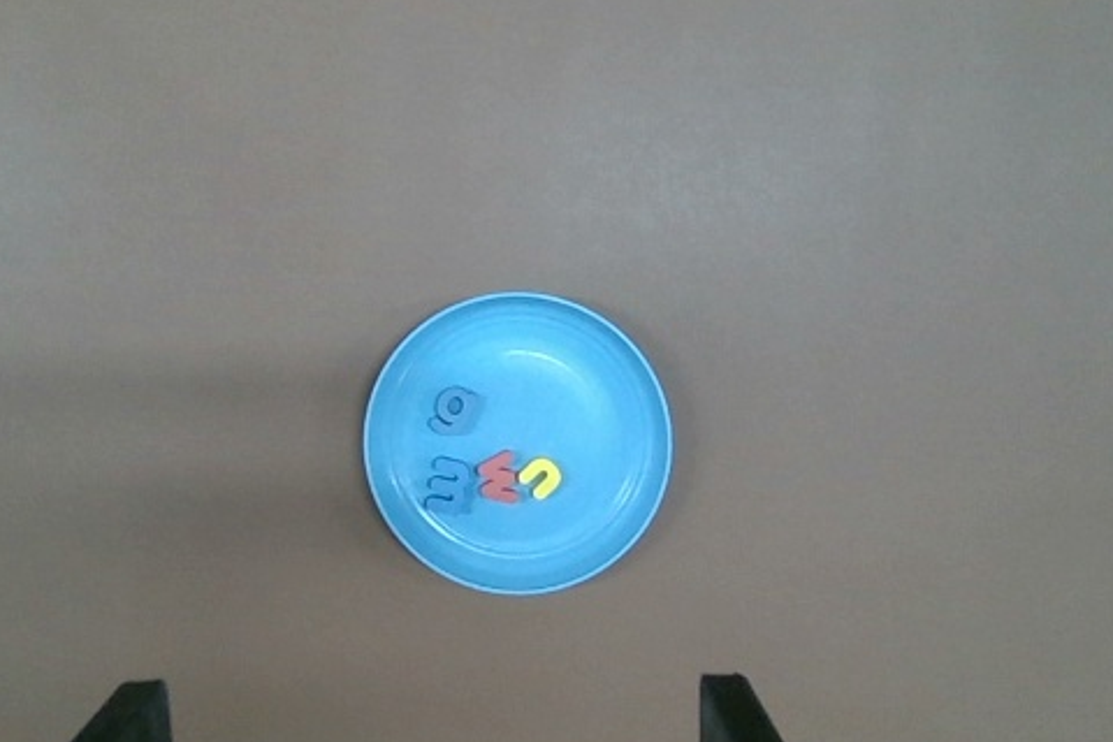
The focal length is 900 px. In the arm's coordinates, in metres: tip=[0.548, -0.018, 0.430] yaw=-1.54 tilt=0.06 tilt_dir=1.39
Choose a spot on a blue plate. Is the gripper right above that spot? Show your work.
Blue plate: pixel (520, 423)
Where the gripper would land: (512, 387)
Gap right in the picture ≈ 0.005 m
Gap up in the picture ≈ -0.024 m
Picture right, in the arm's axes = (cos(yaw), sin(yaw)) = (cos(-1.54), sin(-1.54)) = (0.031, -1.000)
Picture up, in the arm's axes = (-sin(yaw), cos(yaw)) = (1.000, 0.031)
Move = gap right · picture right + gap up · picture up = 0.005 · (0.031, -1.000) + (-0.024) · (1.000, 0.031) = (-0.024, -0.006) m
Goal = tip + move = (0.548, -0.018) + (-0.024, -0.006) = (0.524, -0.024) m
Length of the move = √((-0.024)² + (-0.006)²) = 0.025 m
Lined up (within 0.02 m)? 0.025 ≥ 0.02, so no
